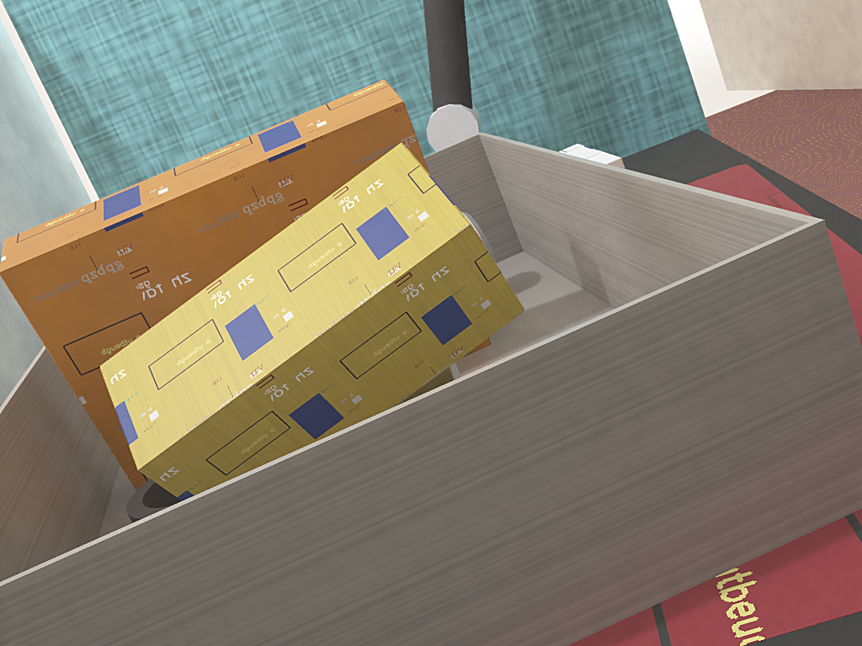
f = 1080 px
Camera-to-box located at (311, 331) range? about 48.6 cm
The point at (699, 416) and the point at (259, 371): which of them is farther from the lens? the point at (259, 371)
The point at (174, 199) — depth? about 68.5 cm
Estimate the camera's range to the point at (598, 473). about 41.6 cm
